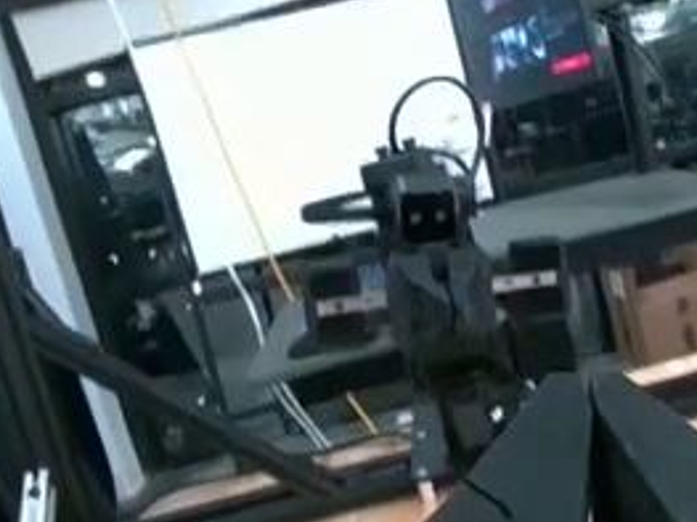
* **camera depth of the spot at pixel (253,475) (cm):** 90.8
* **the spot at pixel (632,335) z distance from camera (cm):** 335.3
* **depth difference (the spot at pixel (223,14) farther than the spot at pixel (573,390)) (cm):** 360.3
